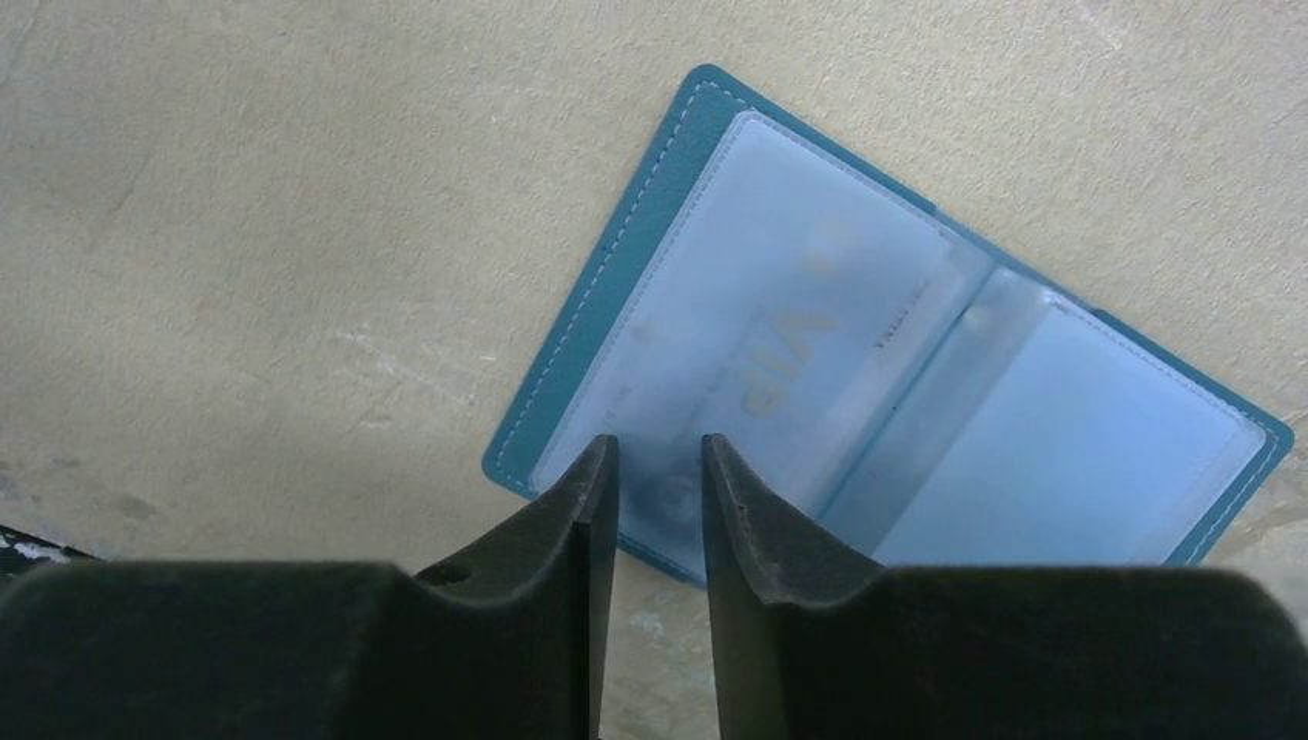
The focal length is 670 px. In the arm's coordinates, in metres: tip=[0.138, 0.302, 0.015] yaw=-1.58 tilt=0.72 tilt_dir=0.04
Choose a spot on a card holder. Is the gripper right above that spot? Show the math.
Card holder: at (796, 316)
Going straight down, the gripper lands at: (661, 439)
Error right in the image ≈ 0.031 m
Error up in the image ≈ 0.028 m
Image right, in the arm's axes = (cos(yaw), sin(yaw)) = (cos(-1.58), sin(-1.58)) = (-0.009, -1.000)
Image up, in the arm's axes = (-sin(yaw), cos(yaw)) = (1.000, -0.009)
Move = error right × image right + error up × image up = 0.031 × (-0.009, -1.000) + 0.028 × (1.000, -0.009) = (0.028, -0.031) m
Target = tip + move = (0.138, 0.302) + (0.028, -0.031) = (0.166, 0.271) m
Length of the move = √(0.028² + (-0.031)²) = 0.042 m
Lined up (within 0.02 m)? 0.042 ≥ 0.02, so no
